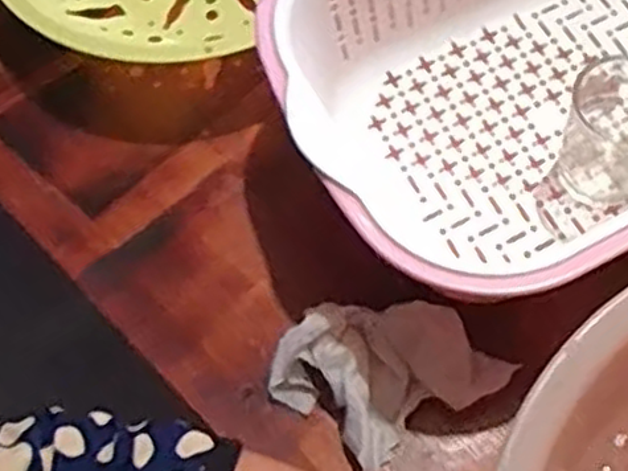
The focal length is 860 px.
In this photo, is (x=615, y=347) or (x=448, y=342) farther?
(x=448, y=342)

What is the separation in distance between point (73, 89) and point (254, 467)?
0.34 meters

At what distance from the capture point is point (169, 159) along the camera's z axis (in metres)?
0.55

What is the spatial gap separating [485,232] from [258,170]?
0.15 m

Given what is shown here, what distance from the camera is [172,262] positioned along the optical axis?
20.59 inches

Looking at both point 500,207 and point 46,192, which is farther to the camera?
point 46,192

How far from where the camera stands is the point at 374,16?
518 mm

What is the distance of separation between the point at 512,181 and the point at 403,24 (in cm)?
12.2

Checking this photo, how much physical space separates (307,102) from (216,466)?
19.8cm

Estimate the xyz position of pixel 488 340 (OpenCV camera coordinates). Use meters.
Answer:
(0.096, 0.058, 0.472)

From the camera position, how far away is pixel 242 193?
0.54 metres

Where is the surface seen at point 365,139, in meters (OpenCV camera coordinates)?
(0.032, -0.059, 0.524)

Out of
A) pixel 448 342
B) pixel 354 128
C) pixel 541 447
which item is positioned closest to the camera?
pixel 541 447

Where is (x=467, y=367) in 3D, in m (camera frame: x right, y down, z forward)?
(0.081, 0.069, 0.454)

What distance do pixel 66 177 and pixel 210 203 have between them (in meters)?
0.09

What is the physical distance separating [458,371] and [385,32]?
8.45 inches

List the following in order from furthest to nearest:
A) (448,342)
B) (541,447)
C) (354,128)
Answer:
(354,128)
(448,342)
(541,447)

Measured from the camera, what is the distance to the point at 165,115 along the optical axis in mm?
568

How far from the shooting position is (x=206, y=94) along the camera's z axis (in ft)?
1.86

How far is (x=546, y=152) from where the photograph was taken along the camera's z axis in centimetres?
50.8

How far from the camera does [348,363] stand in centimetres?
45.4

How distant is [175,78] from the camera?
0.57 m
